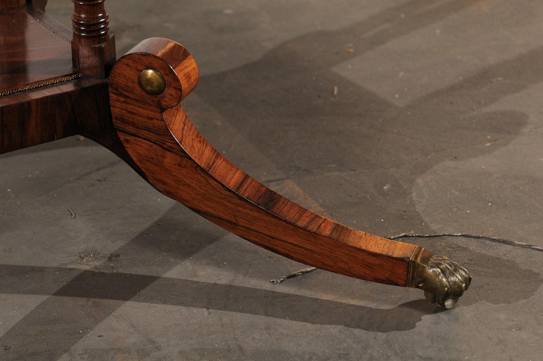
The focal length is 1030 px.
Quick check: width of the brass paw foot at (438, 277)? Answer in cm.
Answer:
Around 4.8 cm.
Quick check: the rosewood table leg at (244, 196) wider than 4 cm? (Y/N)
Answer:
Y.
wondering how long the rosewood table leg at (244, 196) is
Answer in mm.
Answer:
Around 435 mm.
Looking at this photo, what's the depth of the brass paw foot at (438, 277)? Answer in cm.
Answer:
Around 109.9 cm.
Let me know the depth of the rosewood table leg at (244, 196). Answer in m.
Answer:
Around 1.108 m.
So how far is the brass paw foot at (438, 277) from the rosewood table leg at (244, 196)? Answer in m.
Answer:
Around 0.225 m.
